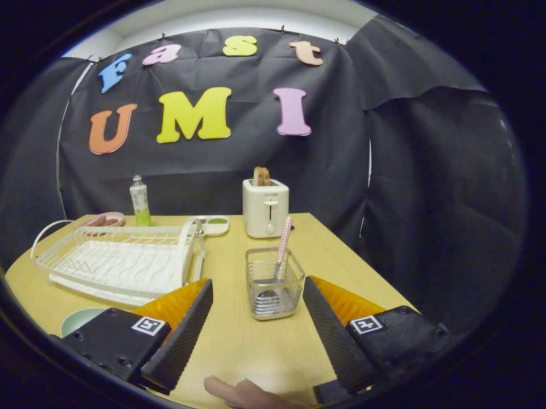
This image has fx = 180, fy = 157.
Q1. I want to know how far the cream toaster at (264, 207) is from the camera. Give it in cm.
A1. 50.8 cm

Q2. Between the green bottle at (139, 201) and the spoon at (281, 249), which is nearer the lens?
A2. the spoon

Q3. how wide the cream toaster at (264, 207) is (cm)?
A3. 13.1 cm

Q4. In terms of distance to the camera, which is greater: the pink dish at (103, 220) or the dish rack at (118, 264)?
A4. the pink dish

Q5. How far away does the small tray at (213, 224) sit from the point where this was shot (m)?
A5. 0.620 m

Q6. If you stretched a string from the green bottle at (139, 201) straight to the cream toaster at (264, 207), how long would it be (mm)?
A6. 424 mm

